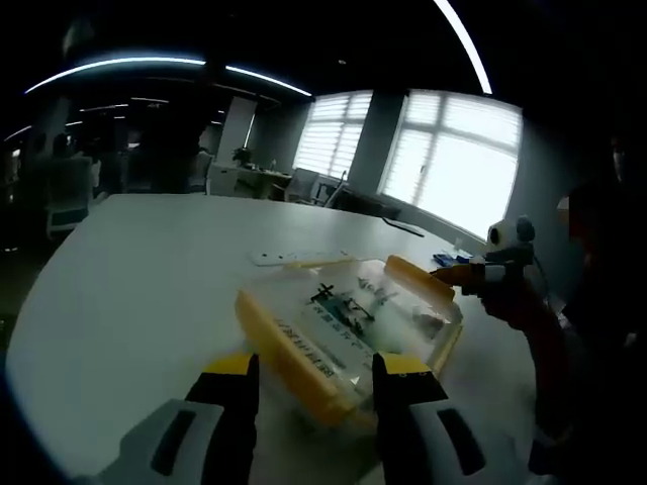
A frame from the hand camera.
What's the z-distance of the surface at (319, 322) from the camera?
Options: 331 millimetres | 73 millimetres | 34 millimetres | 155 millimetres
155 millimetres
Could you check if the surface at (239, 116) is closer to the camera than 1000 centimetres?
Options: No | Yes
Yes
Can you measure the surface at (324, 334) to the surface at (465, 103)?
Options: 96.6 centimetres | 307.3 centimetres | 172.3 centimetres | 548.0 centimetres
307.3 centimetres
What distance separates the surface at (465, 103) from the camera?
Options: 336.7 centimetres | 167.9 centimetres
167.9 centimetres
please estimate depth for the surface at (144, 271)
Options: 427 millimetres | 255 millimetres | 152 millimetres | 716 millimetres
255 millimetres
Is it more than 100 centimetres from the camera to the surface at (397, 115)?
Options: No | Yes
Yes
